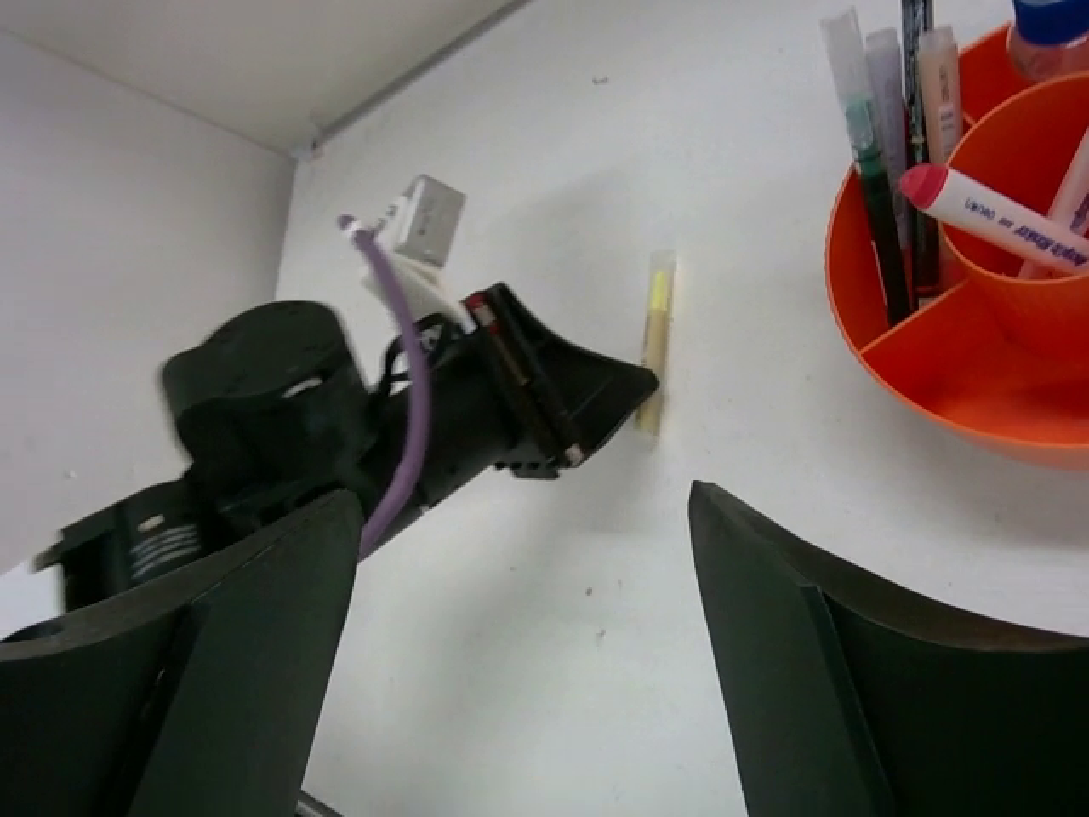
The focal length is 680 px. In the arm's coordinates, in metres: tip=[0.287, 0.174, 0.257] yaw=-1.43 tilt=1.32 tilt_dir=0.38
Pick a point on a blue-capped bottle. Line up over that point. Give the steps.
Blue-capped bottle: at (1049, 33)
Spot straight below the gripper: (886, 575)
Offset right in the picture ≈ 0.112 m
Offset up in the picture ≈ 0.135 m
Picture right, in the arm's axes = (cos(yaw), sin(yaw)) = (cos(-1.43), sin(-1.43)) = (0.140, -0.990)
Picture up, in the arm's axes = (-sin(yaw), cos(yaw)) = (0.990, 0.140)
Move = offset right · picture right + offset up · picture up = 0.112 · (0.140, -0.990) + 0.135 · (0.990, 0.140) = (0.149, -0.092) m
New position = tip + move = (0.287, 0.174) + (0.149, -0.092) = (0.436, 0.082) m
Length of the move = √(0.149² + (-0.092)²) = 0.175 m
Lined up before moving (within 0.02 m)? 0.175 ≥ 0.02, so no
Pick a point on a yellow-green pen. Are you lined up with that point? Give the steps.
Yellow-green pen: at (664, 262)
Spot straight below the gripper: (886, 575)
Offset right in the picture ≈ -0.096 m
Offset up in the picture ≈ 0.202 m
Picture right, in the arm's axes = (cos(yaw), sin(yaw)) = (cos(-1.43), sin(-1.43)) = (0.140, -0.990)
Picture up, in the arm's axes = (-sin(yaw), cos(yaw)) = (0.990, 0.140)
Move = offset right · picture right + offset up · picture up = -0.096 · (0.140, -0.990) + 0.202 · (0.990, 0.140) = (0.187, 0.123) m
New position = tip + move = (0.287, 0.174) + (0.187, 0.123) = (0.474, 0.297) m
Length of the move = √(0.187² + 0.123²) = 0.224 m
Lined up (within 0.02 m)? 0.224 ≥ 0.02, so no
